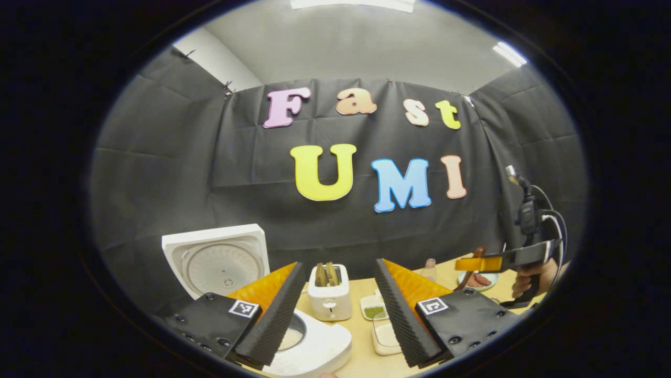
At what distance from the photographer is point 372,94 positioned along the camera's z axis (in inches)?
37.44

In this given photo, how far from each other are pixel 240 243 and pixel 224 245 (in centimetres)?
4.2

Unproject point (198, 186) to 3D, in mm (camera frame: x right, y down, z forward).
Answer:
(-800, -39, 718)

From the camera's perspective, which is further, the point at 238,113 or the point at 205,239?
the point at 238,113

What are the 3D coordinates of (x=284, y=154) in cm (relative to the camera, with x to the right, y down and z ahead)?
(-30.2, -24.6, 90.1)

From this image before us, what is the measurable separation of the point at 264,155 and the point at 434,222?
113.9 cm

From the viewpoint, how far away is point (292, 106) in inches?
36.33

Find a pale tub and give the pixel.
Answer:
[385,335]

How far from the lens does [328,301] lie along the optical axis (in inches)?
17.07

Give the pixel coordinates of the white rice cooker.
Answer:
[320,348]

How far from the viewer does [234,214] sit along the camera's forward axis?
837mm

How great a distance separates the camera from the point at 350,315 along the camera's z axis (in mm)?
452

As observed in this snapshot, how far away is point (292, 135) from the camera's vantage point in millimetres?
913

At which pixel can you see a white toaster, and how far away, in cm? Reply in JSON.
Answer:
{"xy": [329, 293], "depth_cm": 44.8}

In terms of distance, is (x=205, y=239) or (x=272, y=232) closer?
(x=205, y=239)

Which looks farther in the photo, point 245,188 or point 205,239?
point 245,188

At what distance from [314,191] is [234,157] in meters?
0.556

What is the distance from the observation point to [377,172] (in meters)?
0.927

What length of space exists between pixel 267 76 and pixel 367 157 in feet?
8.299

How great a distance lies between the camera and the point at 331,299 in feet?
1.422

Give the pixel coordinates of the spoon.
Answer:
(463, 283)
